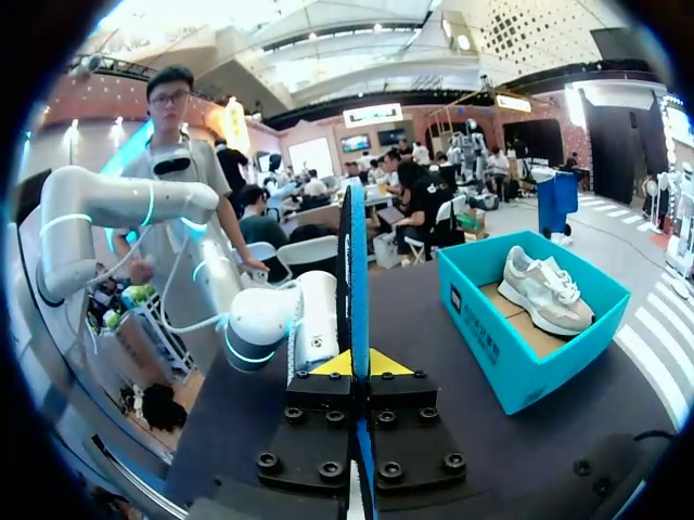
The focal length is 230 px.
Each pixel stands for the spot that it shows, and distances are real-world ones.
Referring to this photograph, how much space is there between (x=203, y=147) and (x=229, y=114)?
4.770 metres

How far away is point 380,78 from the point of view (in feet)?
16.254

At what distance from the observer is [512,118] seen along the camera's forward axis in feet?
14.298

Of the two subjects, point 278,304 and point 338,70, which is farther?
point 338,70

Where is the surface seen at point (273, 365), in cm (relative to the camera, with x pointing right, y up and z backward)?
(-20.9, -23.5, -47.6)

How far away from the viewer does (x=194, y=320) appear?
2.095ft

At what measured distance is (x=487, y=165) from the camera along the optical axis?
3472 millimetres

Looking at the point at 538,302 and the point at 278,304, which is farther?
the point at 538,302

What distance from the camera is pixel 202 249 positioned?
439 mm

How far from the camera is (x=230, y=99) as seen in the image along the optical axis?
3.738 meters

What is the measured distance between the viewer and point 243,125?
4160mm

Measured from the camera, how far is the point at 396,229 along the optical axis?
209.8cm

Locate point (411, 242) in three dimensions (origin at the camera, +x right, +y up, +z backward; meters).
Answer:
(0.417, 0.207, -1.895)

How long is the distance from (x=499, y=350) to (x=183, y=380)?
2.183 metres

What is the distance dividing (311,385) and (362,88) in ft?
25.248

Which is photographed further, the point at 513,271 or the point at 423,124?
the point at 423,124

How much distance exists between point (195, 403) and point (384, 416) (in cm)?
58.0
